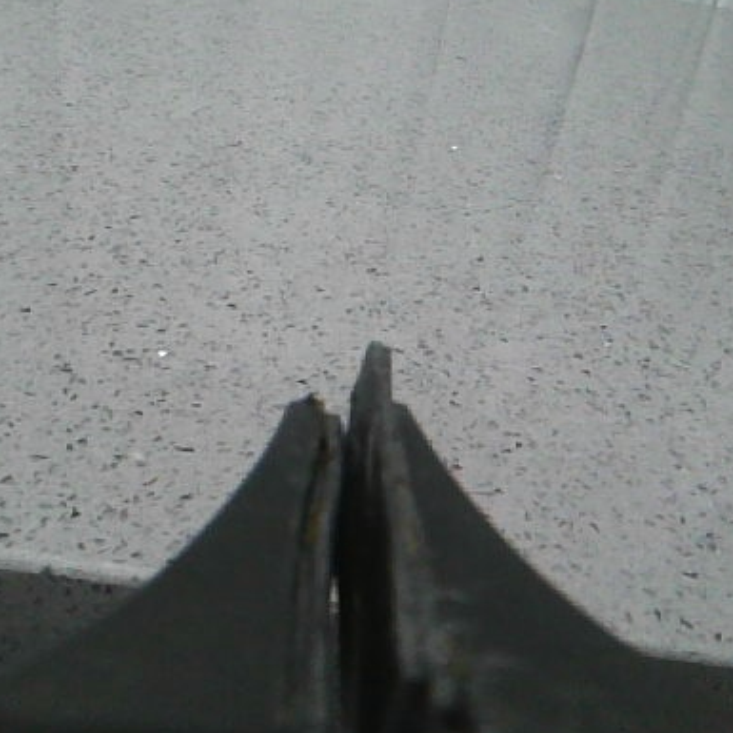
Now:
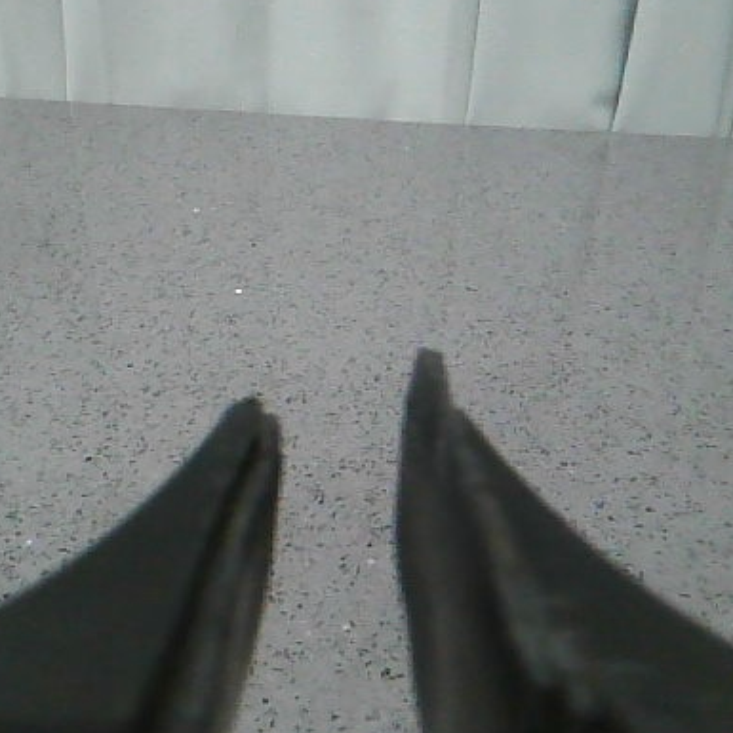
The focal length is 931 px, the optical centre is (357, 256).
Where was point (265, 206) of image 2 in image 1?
out of view
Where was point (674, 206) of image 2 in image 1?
[661, 37]
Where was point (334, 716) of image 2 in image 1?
[316, 288]
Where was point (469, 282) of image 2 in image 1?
[458, 54]
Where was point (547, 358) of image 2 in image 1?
[534, 108]
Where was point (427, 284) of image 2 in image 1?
[416, 50]
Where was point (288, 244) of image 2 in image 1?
[276, 6]
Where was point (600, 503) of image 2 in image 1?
[584, 197]
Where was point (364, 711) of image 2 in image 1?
[346, 288]
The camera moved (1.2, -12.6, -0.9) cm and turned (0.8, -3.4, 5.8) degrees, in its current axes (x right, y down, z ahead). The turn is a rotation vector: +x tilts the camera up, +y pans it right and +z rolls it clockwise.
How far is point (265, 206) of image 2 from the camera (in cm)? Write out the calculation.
Match in image 1: out of view, so can't triangulate
Depth ≈ 59.7 cm
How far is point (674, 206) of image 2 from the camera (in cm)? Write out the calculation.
Match in image 1: (661, 37)
Lens distortion: small
With the camera's turn undone = (661, 37) rotated by (-0.8, 3.4, -5.8) degrees = (698, 13)
Parallax in y = 13 - 206 = -193 px
Pixels from centre = 13 - 256 = -243 px
Depth = (focal length · move down - pixels from centre · move ahead) / parallax = (931 · (-12.6) - (-243) · (-0.9)) / (-193) = (-11730.6 - 218.7) / (-193) = -11949.3 / (-193) = 61.9 cm
